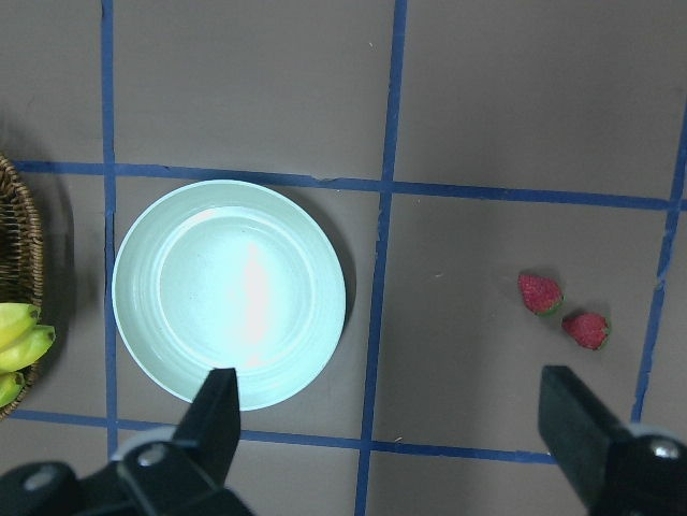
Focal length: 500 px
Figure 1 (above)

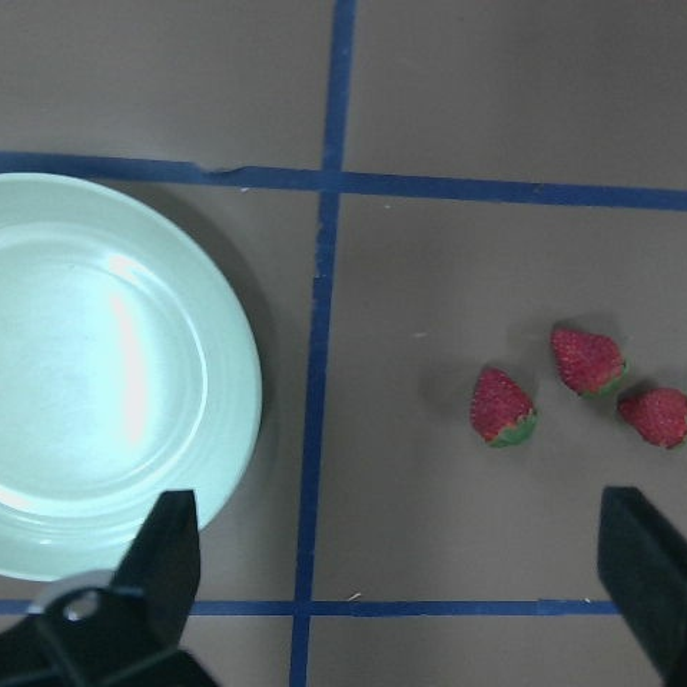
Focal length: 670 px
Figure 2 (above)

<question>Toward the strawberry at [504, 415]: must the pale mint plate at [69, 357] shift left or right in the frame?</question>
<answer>right</answer>
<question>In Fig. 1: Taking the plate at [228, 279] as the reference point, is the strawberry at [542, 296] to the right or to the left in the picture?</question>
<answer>right</answer>
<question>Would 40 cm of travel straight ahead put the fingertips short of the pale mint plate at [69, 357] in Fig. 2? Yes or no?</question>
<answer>no</answer>
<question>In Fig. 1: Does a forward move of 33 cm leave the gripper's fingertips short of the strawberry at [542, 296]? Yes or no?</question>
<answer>no</answer>
